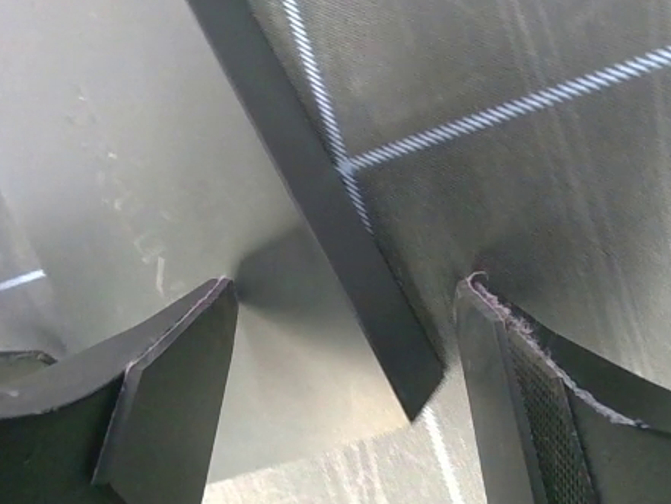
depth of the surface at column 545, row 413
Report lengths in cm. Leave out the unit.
8.6
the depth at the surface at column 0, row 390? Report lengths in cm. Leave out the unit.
8.0
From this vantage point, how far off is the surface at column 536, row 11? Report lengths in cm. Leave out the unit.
12.5
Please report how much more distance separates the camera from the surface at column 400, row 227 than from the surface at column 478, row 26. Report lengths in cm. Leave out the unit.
2.4
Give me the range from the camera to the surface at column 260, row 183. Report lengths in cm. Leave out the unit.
14.2
